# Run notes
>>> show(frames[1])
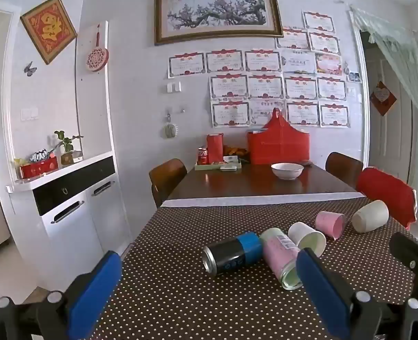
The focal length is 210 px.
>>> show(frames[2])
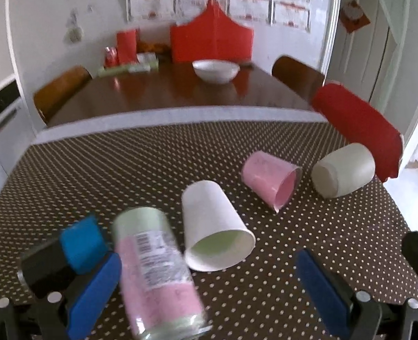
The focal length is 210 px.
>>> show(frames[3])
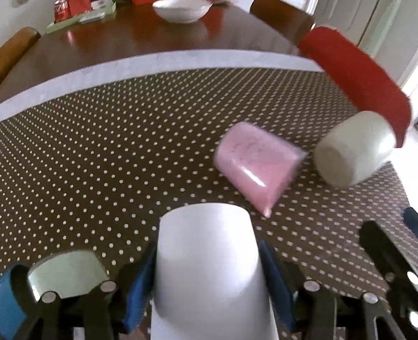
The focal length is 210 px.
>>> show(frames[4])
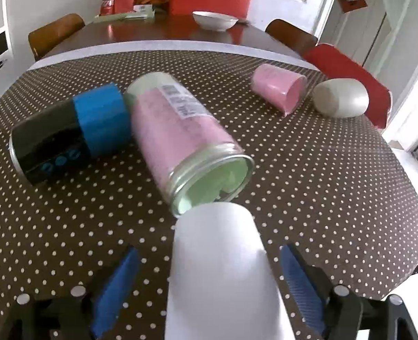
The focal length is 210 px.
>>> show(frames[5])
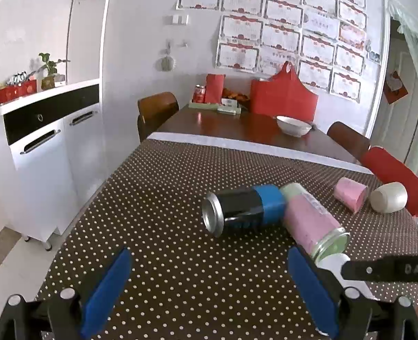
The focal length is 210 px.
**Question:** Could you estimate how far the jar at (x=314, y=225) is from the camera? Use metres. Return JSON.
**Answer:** {"answer_m": 0.26}

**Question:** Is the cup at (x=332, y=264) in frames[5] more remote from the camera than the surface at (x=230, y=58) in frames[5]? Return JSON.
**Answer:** {"answer": false}

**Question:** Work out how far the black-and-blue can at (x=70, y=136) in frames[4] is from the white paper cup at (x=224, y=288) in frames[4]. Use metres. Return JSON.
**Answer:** {"answer_m": 0.16}

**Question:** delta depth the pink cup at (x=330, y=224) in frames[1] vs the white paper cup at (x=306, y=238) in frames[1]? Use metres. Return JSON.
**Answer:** {"answer_m": 0.06}

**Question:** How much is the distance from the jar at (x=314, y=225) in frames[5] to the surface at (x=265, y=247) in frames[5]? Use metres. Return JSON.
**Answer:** {"answer_m": 0.08}

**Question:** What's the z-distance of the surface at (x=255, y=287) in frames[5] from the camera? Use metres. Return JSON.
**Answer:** {"answer_m": 0.23}

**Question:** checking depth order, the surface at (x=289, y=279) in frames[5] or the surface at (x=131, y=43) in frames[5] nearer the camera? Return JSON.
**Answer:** {"answer": "surface at (x=289, y=279) in frames[5]"}

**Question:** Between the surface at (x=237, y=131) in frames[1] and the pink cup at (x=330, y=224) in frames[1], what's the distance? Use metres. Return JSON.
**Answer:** {"answer_m": 1.17}

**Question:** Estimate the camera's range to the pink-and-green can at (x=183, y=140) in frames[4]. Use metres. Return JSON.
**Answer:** {"answer_m": 0.14}

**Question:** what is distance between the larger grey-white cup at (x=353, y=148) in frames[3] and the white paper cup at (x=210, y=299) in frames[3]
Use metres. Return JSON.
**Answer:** {"answer_m": 0.20}

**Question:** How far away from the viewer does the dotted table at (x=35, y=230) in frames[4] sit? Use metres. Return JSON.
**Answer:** {"answer_m": 0.13}

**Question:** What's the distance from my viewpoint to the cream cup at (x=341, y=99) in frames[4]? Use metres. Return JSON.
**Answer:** {"answer_m": 0.29}

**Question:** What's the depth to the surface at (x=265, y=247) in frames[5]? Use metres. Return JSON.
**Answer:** {"answer_m": 0.29}

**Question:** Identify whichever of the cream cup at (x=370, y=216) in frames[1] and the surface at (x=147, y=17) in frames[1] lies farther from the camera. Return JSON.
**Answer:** {"answer": "surface at (x=147, y=17) in frames[1]"}

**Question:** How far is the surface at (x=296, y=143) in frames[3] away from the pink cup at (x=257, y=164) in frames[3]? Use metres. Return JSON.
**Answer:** {"answer_m": 0.12}

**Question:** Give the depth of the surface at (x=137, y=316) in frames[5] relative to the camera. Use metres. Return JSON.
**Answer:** {"answer_m": 0.17}

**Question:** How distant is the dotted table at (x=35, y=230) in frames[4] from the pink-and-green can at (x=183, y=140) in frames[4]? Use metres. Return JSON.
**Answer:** {"answer_m": 0.15}

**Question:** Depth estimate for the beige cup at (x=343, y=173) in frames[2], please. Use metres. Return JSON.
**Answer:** {"answer_m": 0.27}

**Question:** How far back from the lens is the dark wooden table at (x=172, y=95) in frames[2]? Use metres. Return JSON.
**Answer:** {"answer_m": 0.61}

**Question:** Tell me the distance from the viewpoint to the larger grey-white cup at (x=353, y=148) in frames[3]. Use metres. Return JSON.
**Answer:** {"answer_m": 0.18}

